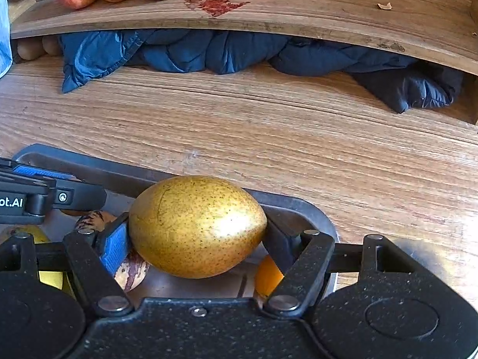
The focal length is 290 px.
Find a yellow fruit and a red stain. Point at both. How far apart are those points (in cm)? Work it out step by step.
Yellow fruit: at (190, 225), depth ~ 11.4 cm
Red stain: at (214, 7), depth ~ 25.6 cm
Gap in the image plane ~ 16.7 cm
Depth gap = 25.6 - 11.4 = 14.2 cm
Distance = sqrt(gap in the image plane**2 + depth gap**2) = sqrt(16.7**2 + 14.2**2) = 21.9 cm
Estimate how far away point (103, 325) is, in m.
0.05
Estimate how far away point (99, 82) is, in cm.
33.4
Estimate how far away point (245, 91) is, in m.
0.27
